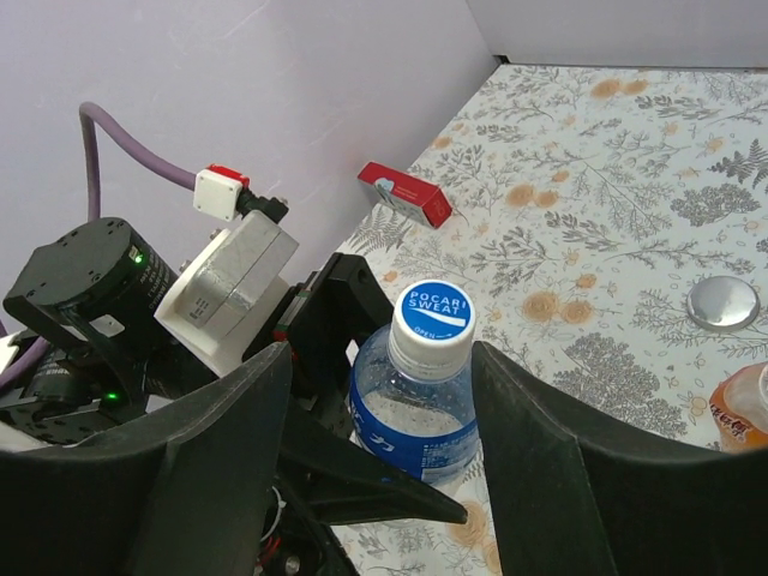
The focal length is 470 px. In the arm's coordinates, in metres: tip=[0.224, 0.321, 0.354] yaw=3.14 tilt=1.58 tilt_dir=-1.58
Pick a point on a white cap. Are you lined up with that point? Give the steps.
White cap: pixel (433, 323)
Spot straight below the gripper: (616, 556)
Gap right in the image: about 0.012 m (as if seen from straight overhead; perspective puts the point's pixel left of the landing spot)
Gap up in the image: about 0.016 m
Image right, in the arm's axes = (cos(yaw), sin(yaw)) = (cos(3.14), sin(3.14)) = (-1.000, 0.002)
Image up, in the arm's axes = (-sin(yaw), cos(yaw)) = (-0.002, -1.000)
Move = gap right * image right + gap up * image up = 0.012 * (-1.000, 0.002) + 0.016 * (-0.002, -1.000) = (-0.012, -0.016) m
Target = tip + move = (0.224, 0.321) + (-0.012, -0.016) = (0.212, 0.305) m
Length of the move = sqrt((-0.012)^2 + (-0.016)^2) = 0.02000 m
Lined up (within 0.02 m)? 0.02000 >= 0.02, so no
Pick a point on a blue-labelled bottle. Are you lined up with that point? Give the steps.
Blue-labelled bottle: pixel (412, 375)
Spot straight below the gripper: (616, 556)
Gap right in the image: about -0.006 m
Gap up in the image: about 0.009 m
Image right, in the arm's axes = (cos(yaw), sin(yaw)) = (cos(3.14), sin(3.14)) = (-1.000, 0.002)
Image up, in the arm's axes = (-sin(yaw), cos(yaw)) = (-0.002, -1.000)
Move = gap right * image right + gap up * image up = -0.006 * (-1.000, 0.002) + 0.009 * (-0.002, -1.000) = (0.006, -0.009) m
Target = tip + move = (0.224, 0.321) + (0.006, -0.009) = (0.230, 0.312) m
Length of the move = sqrt(0.006^2 + (-0.009)^2) = 0.011 m
Lined up (within 0.02 m)? 0.011 < 0.02, so yes
